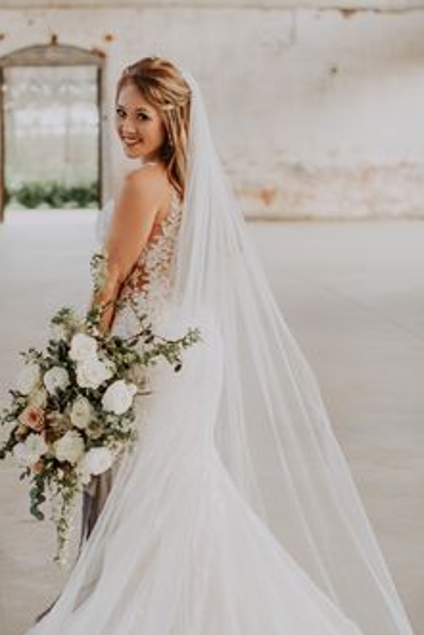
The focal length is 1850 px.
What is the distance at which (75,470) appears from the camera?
13.8 ft

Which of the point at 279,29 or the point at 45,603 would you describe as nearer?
the point at 45,603

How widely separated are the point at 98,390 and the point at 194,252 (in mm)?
434

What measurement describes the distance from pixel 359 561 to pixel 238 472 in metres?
1.39

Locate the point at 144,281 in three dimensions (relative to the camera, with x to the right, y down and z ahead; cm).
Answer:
(-16, -9, 442)

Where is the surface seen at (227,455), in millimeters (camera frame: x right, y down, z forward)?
(39, 353, 4707)

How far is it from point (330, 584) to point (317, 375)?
5784mm

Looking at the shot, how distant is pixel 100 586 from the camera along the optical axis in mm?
4185

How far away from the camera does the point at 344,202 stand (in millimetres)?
31080

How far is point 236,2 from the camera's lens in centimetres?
3042

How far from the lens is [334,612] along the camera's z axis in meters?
4.52

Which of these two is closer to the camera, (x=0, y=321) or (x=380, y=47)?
(x=0, y=321)

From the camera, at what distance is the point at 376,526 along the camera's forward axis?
678 centimetres

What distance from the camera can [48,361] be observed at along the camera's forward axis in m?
4.23

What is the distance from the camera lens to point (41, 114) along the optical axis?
3578 centimetres

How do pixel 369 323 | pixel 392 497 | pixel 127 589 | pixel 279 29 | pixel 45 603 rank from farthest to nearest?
pixel 279 29
pixel 369 323
pixel 392 497
pixel 45 603
pixel 127 589

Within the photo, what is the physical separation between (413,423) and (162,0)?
21.8 meters

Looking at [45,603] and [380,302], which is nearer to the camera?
[45,603]

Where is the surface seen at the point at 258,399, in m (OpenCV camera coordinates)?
(0.23, 0.42, 9.32)

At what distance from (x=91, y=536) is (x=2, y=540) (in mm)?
2283

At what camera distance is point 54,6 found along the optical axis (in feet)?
98.7

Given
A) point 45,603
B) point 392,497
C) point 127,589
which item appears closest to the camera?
point 127,589

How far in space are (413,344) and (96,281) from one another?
851 centimetres
